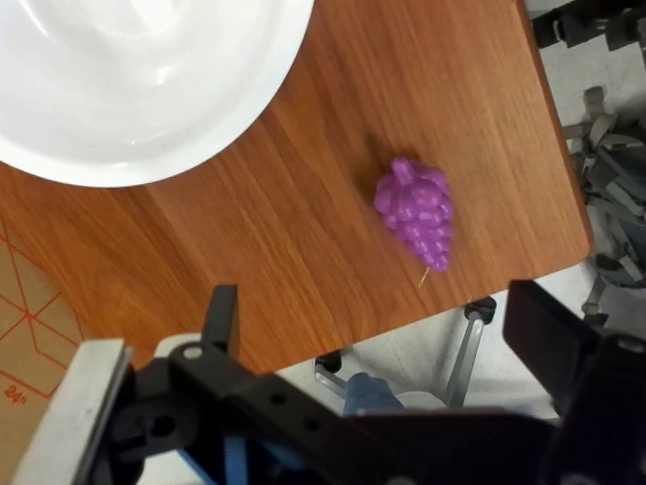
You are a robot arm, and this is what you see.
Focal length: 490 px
So how far away from us is the surface at [258, 223] in this picture? Give it in cm. -> 32.7 centimeters
Need depth of the surface at [48, 307] from the camera. Give it in cm. -> 34.9 centimeters
How far does the surface at [258, 421] lie from the point of view of this shot? Give it in cm. -> 8.5 centimeters
